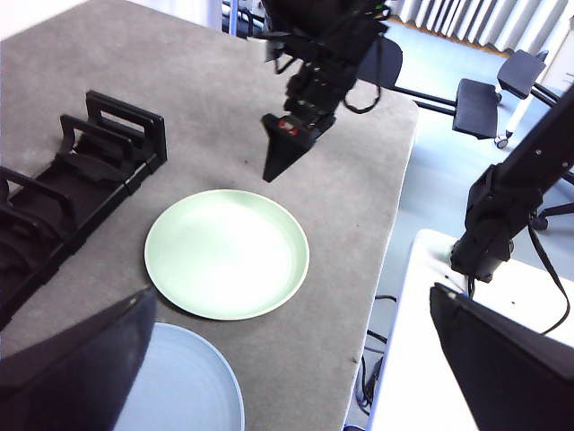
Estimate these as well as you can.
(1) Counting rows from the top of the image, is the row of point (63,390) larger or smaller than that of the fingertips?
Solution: The row number is larger for point (63,390).
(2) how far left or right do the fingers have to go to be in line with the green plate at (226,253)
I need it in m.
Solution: It's 0.087 meters to the left.
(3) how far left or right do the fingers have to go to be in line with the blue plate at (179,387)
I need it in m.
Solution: It's 0.113 meters to the left.
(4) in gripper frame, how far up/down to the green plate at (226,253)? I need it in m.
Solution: Move 0.158 meters down.
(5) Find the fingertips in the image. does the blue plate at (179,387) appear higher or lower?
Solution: The blue plate at (179,387) is lower in the image.
